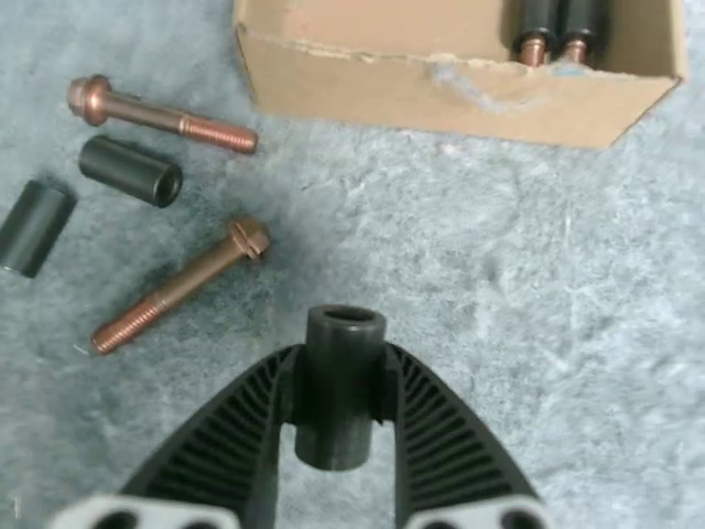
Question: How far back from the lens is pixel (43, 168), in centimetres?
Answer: 20.1 cm

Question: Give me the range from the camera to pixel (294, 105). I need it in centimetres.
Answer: 20.0 cm

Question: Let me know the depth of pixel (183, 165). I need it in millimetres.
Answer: 203 mm

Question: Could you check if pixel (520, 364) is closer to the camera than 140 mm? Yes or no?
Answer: No

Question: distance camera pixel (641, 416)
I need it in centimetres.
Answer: 18.5 cm

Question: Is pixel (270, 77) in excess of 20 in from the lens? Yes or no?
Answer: No

